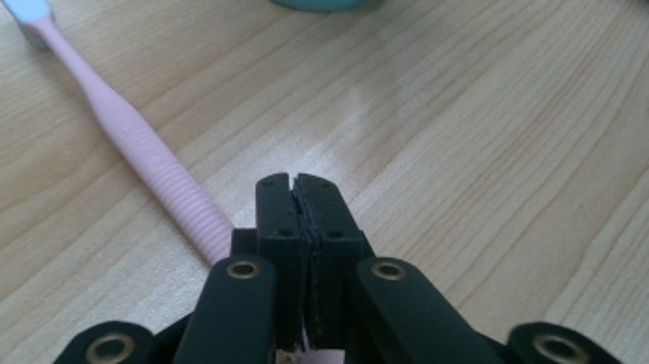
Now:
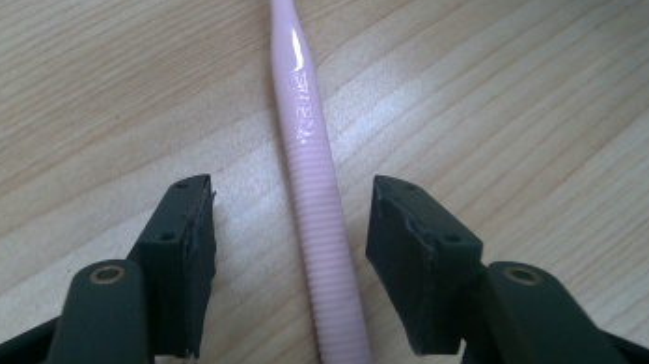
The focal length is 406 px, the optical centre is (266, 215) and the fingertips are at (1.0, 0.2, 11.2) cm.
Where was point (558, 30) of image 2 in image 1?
[323, 87]
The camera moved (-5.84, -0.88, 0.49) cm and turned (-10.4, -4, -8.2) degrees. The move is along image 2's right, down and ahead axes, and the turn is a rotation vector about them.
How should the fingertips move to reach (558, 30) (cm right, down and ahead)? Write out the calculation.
Same point in image 1: (323, 87)
Lens distortion: small
With the camera's turn undone = (323, 87) rotated by (10.4, 4, 8.2) degrees = (383, 11)
Disparity in x = 383 - 558 = -175 px
Pixels from centre = 383 - 266 = 117 px
Depth = (focal length × move right - pixels from centre × move ahead) / disparity = (406 × (-5.84) - 117 × 0.49) / (-175) = (-2371.04 - 57.33) / (-175) = -2428.37 / (-175) = 13.9 cm
Right of the camera = (x - centre x) × depth / focal length = (558 - 266) × 13.9 / 406 = 10.0 cm
Down from the camera = (y - centre y) × depth / focal length = (30 - 215) × 13.9 / 406 = -6.3 cm
Offset = (right, down, depth) - fingertips = (10.0, -6.3, 13.9) - (1.0, 0.2, 11.2) = (9.0, -6.5, 2.7) cm
Is that point where the fingertips would close? no
